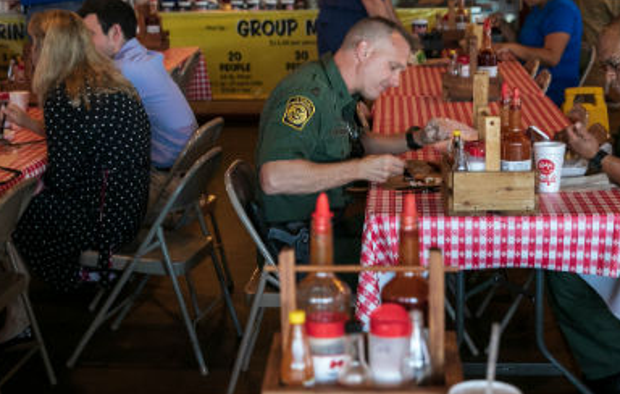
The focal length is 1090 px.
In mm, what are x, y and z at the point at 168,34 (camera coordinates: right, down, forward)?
(-1142, -1313, 8799)

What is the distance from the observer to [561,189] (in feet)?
10.6

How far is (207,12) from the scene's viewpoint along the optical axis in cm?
933

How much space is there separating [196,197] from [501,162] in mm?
1324

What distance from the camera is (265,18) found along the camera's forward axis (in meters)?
9.25

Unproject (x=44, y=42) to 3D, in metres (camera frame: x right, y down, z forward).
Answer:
(-1.02, -0.59, 4.20)

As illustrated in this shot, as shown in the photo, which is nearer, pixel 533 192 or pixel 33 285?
pixel 533 192

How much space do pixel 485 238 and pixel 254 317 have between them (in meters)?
0.82

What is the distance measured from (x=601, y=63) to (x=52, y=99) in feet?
6.54

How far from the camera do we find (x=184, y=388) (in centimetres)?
387

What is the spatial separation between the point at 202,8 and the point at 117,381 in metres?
6.16

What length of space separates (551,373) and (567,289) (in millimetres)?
390

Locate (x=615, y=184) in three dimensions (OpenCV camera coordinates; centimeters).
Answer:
(94, -4, 332)

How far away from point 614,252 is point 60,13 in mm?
2455

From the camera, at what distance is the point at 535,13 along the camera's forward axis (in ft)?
22.2

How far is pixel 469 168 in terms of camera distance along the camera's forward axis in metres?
2.97

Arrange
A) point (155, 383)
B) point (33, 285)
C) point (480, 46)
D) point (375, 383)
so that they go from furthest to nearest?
point (480, 46) → point (33, 285) → point (155, 383) → point (375, 383)

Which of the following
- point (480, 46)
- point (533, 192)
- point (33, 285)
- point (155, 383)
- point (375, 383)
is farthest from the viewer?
point (480, 46)

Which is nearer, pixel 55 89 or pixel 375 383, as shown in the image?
pixel 375 383

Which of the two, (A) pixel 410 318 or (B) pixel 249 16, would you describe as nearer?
(A) pixel 410 318

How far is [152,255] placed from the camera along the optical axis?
12.7 ft

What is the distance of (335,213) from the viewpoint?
369cm

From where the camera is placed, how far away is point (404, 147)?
4090mm
